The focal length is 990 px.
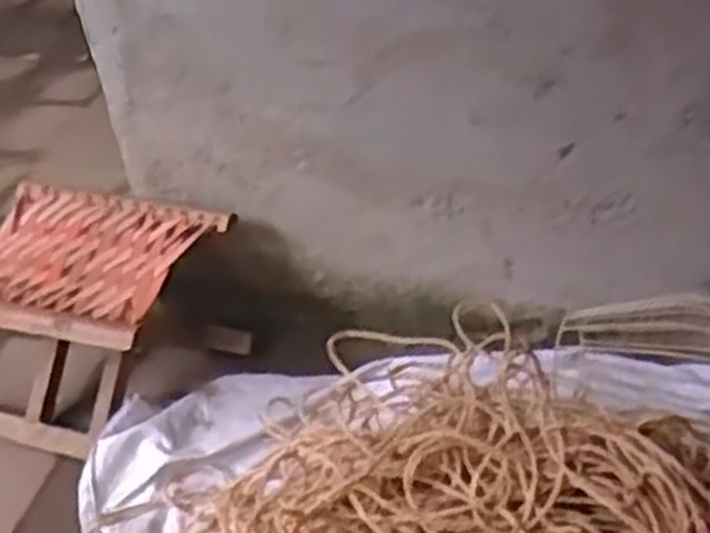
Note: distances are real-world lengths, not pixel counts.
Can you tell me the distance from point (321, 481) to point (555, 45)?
530 mm

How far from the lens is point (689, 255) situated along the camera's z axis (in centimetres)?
121.8

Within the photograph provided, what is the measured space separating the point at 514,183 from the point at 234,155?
1.184 feet

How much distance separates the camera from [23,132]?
2.01 meters

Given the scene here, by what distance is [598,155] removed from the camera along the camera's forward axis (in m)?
1.15

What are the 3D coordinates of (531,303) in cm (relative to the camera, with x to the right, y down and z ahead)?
(23.5, 4.9, 132.3)

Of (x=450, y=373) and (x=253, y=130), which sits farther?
(x=253, y=130)

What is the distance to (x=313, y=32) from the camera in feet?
3.75

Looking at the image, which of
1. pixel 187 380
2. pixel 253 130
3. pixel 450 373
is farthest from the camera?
pixel 187 380

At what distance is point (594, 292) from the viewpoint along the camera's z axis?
1.28 meters

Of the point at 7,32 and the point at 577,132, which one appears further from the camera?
the point at 7,32

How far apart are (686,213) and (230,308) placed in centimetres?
64.2

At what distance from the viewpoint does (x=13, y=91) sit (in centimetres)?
219.4

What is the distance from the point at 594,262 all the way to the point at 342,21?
43.5 cm

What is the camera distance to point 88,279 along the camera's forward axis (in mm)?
1192

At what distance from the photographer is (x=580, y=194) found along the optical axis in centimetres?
118.9

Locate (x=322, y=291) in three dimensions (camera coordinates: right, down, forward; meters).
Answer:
(-0.045, 0.035, 1.402)

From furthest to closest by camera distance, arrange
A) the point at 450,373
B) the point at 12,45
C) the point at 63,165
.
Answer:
the point at 12,45, the point at 63,165, the point at 450,373

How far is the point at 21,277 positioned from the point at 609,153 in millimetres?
718

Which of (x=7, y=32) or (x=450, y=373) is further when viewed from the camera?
(x=7, y=32)

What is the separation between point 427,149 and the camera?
1.21m

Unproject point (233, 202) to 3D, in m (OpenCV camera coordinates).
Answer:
(-0.163, -0.086, 1.329)

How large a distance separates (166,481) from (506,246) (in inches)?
20.30
